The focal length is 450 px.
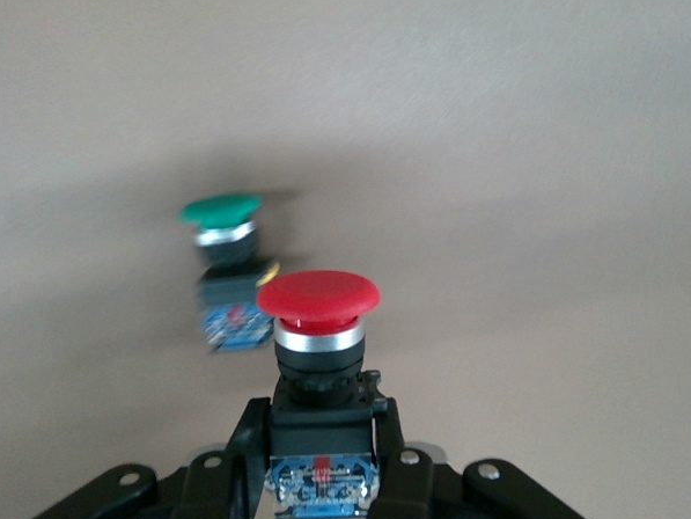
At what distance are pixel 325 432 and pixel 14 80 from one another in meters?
0.230

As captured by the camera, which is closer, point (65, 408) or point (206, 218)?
point (206, 218)

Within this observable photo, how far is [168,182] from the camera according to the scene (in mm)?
240

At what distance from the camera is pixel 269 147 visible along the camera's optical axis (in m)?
0.236

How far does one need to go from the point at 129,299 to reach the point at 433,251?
177mm

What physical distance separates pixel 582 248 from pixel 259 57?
20.6 cm

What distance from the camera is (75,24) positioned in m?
0.217

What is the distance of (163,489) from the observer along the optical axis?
0.371ft

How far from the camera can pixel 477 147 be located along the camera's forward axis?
23.8cm

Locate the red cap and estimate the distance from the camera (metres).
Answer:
[318, 300], 0.142 metres

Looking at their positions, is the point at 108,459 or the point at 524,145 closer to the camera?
the point at 524,145

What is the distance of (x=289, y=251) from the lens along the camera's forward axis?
0.253 metres

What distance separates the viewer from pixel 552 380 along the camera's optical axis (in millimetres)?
280

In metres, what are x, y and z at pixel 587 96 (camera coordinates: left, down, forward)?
(-0.127, -0.085, 0.231)

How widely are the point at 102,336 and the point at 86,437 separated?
74mm

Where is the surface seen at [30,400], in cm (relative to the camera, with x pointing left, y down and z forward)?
(19.4, 8.7, 27.7)

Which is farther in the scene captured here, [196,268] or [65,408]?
[65,408]

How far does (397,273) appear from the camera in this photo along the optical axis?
0.257 m
